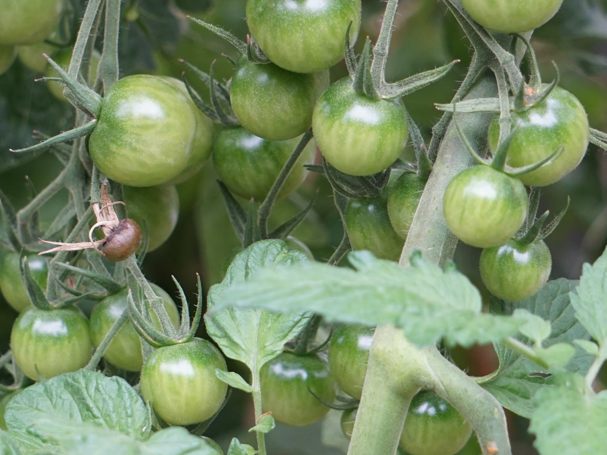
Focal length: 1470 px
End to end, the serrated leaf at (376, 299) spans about 62 mm.
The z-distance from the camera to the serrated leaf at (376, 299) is 290 mm.
